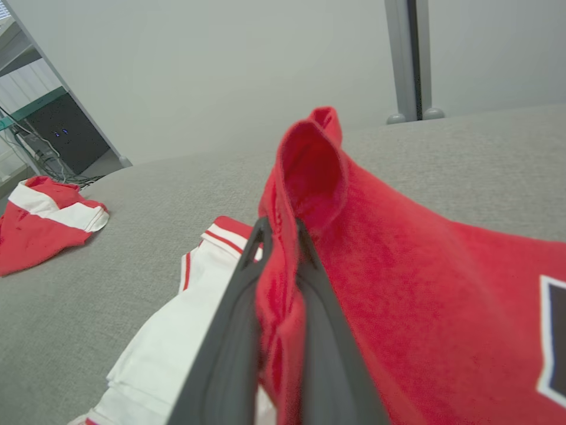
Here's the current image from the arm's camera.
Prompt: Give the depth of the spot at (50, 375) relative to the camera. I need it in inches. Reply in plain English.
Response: Measured from the camera, the spot at (50, 375) is 8.7 inches away.

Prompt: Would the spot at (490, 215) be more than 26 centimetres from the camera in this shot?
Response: no

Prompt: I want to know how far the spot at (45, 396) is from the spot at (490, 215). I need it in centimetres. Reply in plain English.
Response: The 3D distance between the spot at (45, 396) and the spot at (490, 215) comes to 34.6 centimetres.

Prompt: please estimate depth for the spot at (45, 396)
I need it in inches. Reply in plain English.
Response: The spot at (45, 396) lies at roughly 8.2 inches from the camera.

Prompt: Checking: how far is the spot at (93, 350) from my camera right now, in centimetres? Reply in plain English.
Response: Looking through the camera, the spot at (93, 350) is about 22.2 centimetres away.

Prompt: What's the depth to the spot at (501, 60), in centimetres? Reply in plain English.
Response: From the lens, the spot at (501, 60) is about 46.0 centimetres away.

